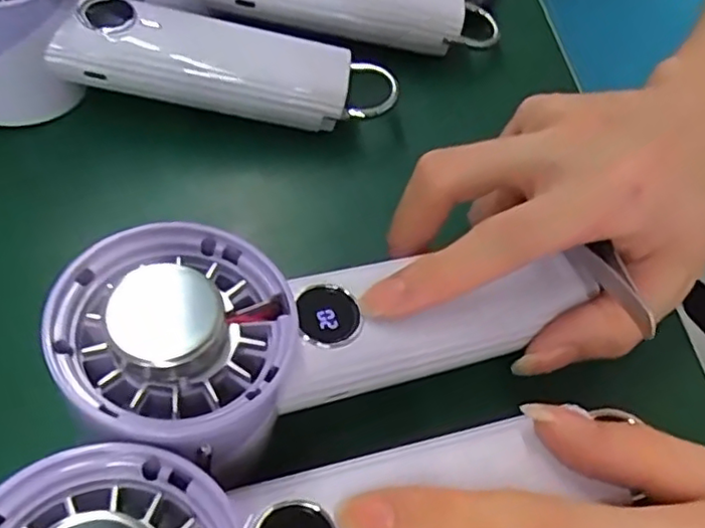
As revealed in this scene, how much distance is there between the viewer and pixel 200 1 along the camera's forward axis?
0.29 metres

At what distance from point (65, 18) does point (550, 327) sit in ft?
0.71

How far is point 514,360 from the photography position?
21.7 cm

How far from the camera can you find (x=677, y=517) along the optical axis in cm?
15.4

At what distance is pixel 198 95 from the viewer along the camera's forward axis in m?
0.27

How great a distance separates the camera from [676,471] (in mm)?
174

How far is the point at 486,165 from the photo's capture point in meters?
0.21

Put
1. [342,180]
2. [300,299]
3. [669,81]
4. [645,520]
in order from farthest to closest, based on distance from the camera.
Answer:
[342,180], [669,81], [300,299], [645,520]

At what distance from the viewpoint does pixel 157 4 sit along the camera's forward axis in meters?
0.28

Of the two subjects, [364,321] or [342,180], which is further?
[342,180]

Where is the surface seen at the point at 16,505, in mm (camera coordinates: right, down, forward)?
(-74, 53, 141)

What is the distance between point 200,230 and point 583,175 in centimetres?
11.8

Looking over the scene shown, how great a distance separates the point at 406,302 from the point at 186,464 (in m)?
0.08

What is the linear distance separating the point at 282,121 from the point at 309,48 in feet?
0.12

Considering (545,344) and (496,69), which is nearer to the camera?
(545,344)

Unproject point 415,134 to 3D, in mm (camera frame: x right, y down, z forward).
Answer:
(31, -62, 312)

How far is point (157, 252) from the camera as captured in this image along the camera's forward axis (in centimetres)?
18.3

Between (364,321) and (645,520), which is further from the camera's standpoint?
(364,321)

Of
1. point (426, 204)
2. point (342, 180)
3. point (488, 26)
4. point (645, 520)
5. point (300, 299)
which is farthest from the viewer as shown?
point (488, 26)

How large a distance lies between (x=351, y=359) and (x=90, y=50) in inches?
6.54

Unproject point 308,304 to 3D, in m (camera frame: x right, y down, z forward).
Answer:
(-0.013, 0.012, 0.196)

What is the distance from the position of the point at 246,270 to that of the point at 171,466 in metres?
0.06

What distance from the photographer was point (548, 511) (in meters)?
0.15
